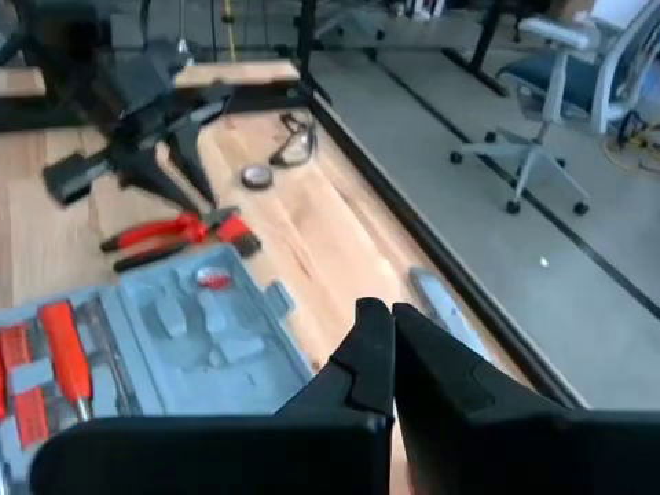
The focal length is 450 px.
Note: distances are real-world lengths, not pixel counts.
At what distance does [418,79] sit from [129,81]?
9.235ft

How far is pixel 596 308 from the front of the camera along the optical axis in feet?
5.470

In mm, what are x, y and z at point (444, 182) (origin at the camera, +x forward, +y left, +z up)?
(2093, -548, 310)

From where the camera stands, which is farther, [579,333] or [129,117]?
[579,333]

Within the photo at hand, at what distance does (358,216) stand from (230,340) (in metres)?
0.262

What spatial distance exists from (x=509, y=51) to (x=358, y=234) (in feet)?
11.640

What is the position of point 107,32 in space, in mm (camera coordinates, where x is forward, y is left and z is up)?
(362, 177, 172)

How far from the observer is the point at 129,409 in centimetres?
37.0

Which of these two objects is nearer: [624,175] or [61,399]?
[61,399]

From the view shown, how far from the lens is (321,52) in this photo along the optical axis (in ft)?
9.547

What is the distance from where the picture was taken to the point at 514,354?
475 mm

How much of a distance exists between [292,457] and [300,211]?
0.573m

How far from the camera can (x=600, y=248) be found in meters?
1.948

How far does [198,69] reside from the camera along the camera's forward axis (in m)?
0.837

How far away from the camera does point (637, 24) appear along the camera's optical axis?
1507 mm

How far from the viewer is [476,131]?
2.503 metres

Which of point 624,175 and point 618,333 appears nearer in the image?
point 618,333
